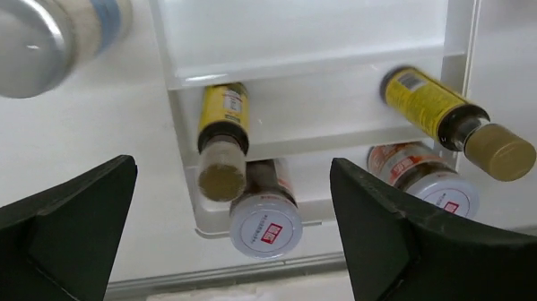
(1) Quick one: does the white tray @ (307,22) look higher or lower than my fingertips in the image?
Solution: Higher.
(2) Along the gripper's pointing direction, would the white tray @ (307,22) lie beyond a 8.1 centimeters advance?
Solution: Yes.
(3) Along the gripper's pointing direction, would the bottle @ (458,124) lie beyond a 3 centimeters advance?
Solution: Yes.
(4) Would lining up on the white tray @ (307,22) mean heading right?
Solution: Yes.
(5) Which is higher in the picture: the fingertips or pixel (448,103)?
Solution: Pixel (448,103).
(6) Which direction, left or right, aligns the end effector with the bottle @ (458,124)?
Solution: Right.
